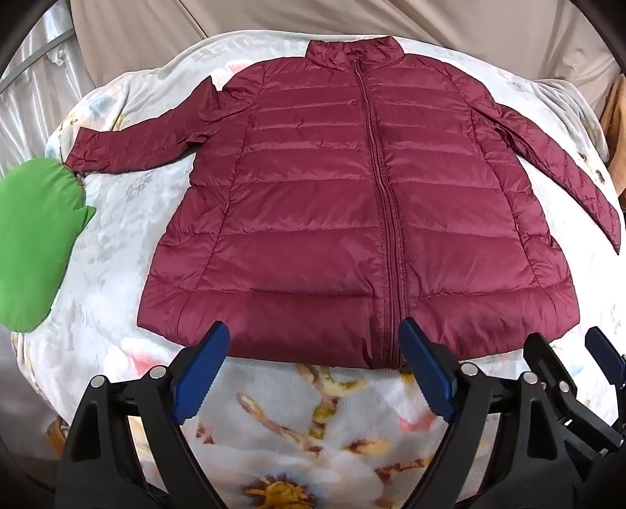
Which of the two, pixel 337,342 or pixel 305,250, is further from the camera? Pixel 305,250 is more distant.
I want the one farther from the camera, pixel 472,434 or pixel 141,218. I'd go with pixel 141,218.
Tell me whether pixel 431,302 is closer to the camera than pixel 205,378. Return a boolean. False
In this picture, how far from the camera is pixel 182,208? [m] The depth is 0.256 m.
Measure how far pixel 205,378 and pixel 472,434 are from each other. [m] approx 0.097 m
Between pixel 182,208 and pixel 141,218, what's the distance? [m] I get 0.101 m.
